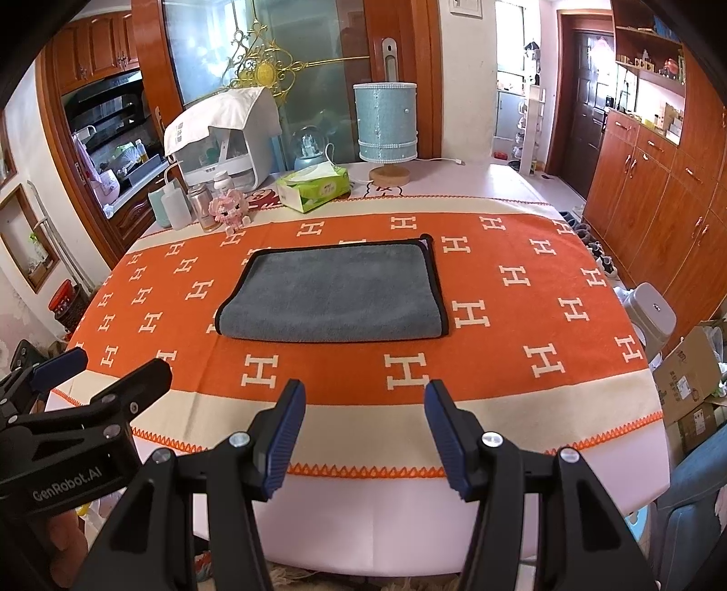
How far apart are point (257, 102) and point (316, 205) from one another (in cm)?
36.6

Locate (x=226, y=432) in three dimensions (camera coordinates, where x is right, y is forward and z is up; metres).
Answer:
(-0.158, 0.268, -0.137)

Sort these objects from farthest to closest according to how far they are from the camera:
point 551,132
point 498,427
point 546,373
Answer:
point 551,132 → point 546,373 → point 498,427

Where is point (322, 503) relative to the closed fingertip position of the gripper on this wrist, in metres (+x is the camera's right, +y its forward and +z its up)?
(-0.041, 0.089, -0.145)

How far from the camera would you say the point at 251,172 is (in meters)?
0.642

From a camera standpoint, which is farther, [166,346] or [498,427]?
[166,346]

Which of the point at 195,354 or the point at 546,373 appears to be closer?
the point at 546,373

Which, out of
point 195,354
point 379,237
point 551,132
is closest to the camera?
point 195,354

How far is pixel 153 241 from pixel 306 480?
0.741 meters

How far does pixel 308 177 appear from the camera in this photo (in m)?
0.533

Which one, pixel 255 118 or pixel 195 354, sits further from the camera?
pixel 255 118

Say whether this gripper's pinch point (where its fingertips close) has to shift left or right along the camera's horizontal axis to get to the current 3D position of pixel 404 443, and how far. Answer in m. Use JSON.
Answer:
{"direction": "right", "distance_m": 0.038}

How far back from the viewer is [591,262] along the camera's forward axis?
38.9cm

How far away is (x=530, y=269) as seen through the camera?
391 millimetres

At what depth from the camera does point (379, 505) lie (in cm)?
21.4

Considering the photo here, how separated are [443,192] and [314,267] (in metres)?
0.359

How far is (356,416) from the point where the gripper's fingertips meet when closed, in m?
0.163

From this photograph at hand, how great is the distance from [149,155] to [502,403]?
2353 mm

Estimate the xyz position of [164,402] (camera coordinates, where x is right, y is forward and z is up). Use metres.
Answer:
(-0.271, 0.292, -0.122)

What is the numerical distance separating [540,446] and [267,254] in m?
0.477

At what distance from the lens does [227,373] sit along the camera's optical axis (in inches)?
12.54

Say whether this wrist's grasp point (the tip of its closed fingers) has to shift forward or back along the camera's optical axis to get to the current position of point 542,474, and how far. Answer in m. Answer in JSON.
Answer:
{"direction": "back", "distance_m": 0.064}

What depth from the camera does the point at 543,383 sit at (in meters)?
0.269

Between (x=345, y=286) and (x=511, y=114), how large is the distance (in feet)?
11.525

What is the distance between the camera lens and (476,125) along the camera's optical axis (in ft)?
2.043

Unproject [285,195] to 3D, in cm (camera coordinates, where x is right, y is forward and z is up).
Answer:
(-17.5, 55.6, 25.8)

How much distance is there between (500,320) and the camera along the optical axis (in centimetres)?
33.4
